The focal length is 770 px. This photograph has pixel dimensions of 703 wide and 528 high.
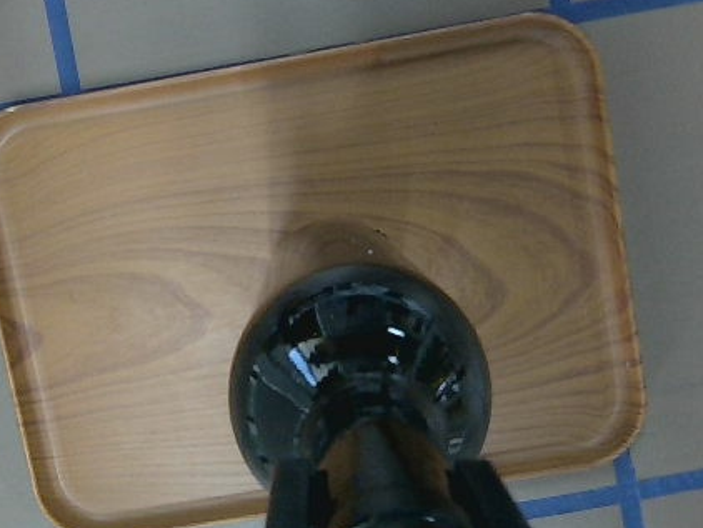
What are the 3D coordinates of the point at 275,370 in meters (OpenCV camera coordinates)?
(-0.020, 0.027, 0.200)

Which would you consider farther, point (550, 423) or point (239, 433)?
point (550, 423)

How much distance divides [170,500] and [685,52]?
1.119 feet

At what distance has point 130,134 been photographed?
374mm

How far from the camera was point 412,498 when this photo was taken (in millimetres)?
132

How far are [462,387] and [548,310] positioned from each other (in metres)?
0.194

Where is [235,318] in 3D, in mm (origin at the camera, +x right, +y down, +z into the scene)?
(-58, 28, 388)

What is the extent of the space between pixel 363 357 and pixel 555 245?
214mm

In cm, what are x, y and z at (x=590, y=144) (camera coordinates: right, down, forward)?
(11.6, -5.8, 37.5)

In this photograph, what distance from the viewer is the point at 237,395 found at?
20.8 cm

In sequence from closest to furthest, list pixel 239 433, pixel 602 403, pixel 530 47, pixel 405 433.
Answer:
pixel 405 433
pixel 239 433
pixel 530 47
pixel 602 403

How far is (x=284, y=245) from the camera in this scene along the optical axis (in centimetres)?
38.2

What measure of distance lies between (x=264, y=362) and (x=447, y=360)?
0.048 m

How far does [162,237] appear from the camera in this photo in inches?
15.04

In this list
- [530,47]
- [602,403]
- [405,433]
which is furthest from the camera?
[602,403]

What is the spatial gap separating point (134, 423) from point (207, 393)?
41 mm

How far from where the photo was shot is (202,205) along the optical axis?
0.380 m

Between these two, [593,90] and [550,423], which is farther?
[550,423]

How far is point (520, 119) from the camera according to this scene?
14.70 inches

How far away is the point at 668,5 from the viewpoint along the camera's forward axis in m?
0.369

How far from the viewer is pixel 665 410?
398mm

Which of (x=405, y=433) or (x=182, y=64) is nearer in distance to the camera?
(x=405, y=433)

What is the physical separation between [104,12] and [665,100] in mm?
277
